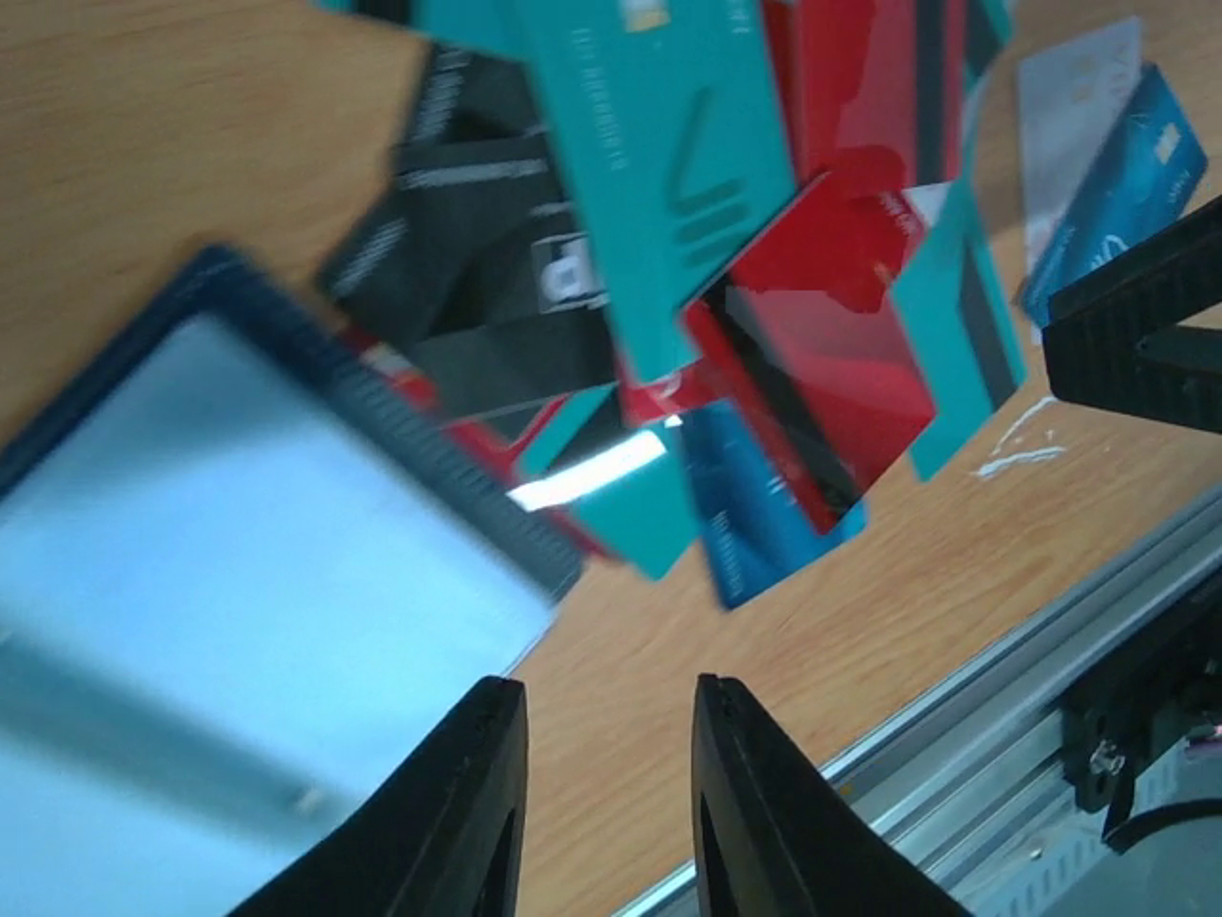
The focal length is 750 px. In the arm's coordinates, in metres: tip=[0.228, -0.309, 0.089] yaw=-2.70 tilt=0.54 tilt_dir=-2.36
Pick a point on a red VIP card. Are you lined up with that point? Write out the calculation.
Red VIP card: at (795, 329)
Where the gripper would land: (448, 537)
Offset right in the picture ≈ 0.092 m
Offset up in the picture ≈ 0.037 m
Picture right, in the arm's axes = (cos(yaw), sin(yaw)) = (cos(-2.70), sin(-2.70)) = (-0.904, -0.427)
Picture up, in the arm's axes = (-sin(yaw), cos(yaw)) = (0.427, -0.904)
Move = offset right × picture right + offset up × picture up = 0.092 × (-0.904, -0.427) + 0.037 × (0.427, -0.904) = (-0.067, -0.073) m
New position = tip + move = (0.228, -0.309) + (-0.067, -0.073) = (0.161, -0.382) m
Distance to move = √((-0.067)² + (-0.073)²) = 0.099 m
Lined up (within 0.02 m)? 0.099 ≥ 0.02, so no
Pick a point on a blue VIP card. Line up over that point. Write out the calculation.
Blue VIP card: at (757, 533)
Where the gripper would land: (448, 537)
Offset right in the picture ≈ 0.087 m
Offset up in the picture ≈ -0.018 m
Picture right, in the arm's axes = (cos(yaw), sin(yaw)) = (cos(-2.70), sin(-2.70)) = (-0.904, -0.427)
Picture up, in the arm's axes = (-sin(yaw), cos(yaw)) = (0.427, -0.904)
Move = offset right × picture right + offset up × picture up = 0.087 × (-0.904, -0.427) + (-0.018) × (0.427, -0.904) = (-0.086, -0.021) m
New position = tip + move = (0.228, -0.309) + (-0.086, -0.021) = (0.142, -0.330) m
Distance to move = √((-0.086)² + (-0.021)²) = 0.089 m
Lined up to begin with (within 0.02 m)? 0.089 ≥ 0.02, so no
